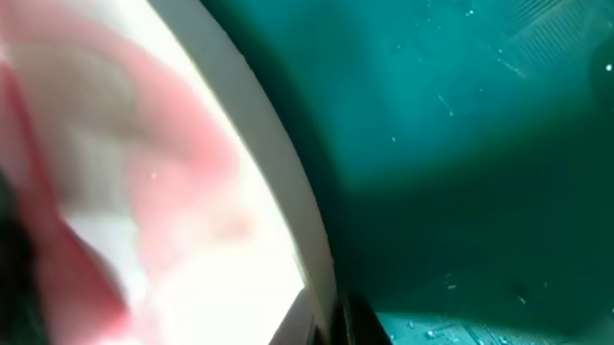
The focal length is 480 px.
Checking the sponge at (x=56, y=223) against the wet tray floor at (x=526, y=99), the one with less depth is the wet tray floor.
The actual distance between the wet tray floor at (x=526, y=99) and the sponge at (x=56, y=223) is close to 13.0 centimetres.
Checking the surface at (x=566, y=188) against the plate at (x=157, y=99), the one with less depth is the surface at (x=566, y=188).
The distance from the camera to the surface at (x=566, y=341) is 8.3 centimetres.
The camera's distance to the surface at (x=547, y=69) comes out to 6.6 centimetres.
Along the camera's viewing axis, the surface at (x=494, y=185) is 7.8 centimetres out.
Ranking the surface at (x=445, y=106) and the surface at (x=226, y=171) by depth, the farther comes out as the surface at (x=226, y=171).
distance from the surface at (x=494, y=185) to the plate at (x=157, y=99) is roughly 6.9 centimetres
